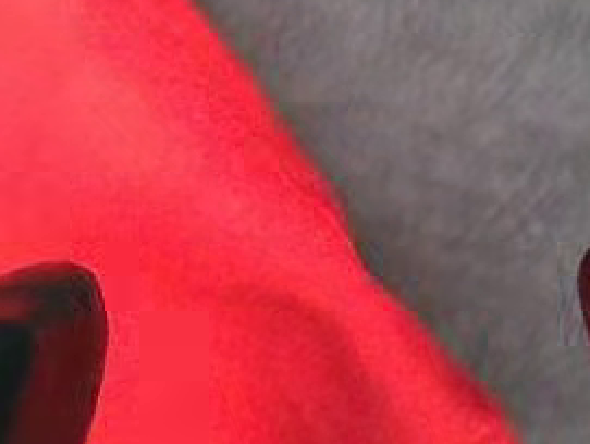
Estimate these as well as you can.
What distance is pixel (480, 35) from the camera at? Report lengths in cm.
23.1
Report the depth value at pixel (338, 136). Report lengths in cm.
23.6
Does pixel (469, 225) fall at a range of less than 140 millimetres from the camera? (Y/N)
N
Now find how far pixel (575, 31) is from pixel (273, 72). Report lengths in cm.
7.6
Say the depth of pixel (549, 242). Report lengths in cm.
22.8
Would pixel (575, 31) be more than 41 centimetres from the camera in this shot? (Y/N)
N
